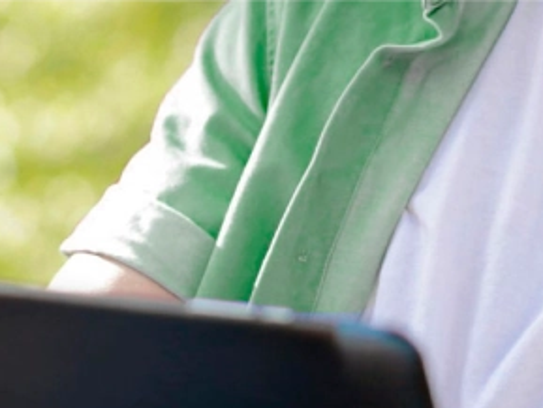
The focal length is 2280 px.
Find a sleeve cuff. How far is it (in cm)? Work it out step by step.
Position in the image: (145, 239)
Opposite edges: (85, 219), (205, 264)
Apparent size = sqrt((205 - 85)**2 + (264 - 219)**2) = 128 px
Real size ~ 6.1 cm
Depth = focal length * real size / apparent size = 2280 * 6.1 / 128 = 108.7 cm
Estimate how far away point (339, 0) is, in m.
1.090
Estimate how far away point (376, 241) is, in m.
1.044
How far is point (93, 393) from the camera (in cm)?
73.9
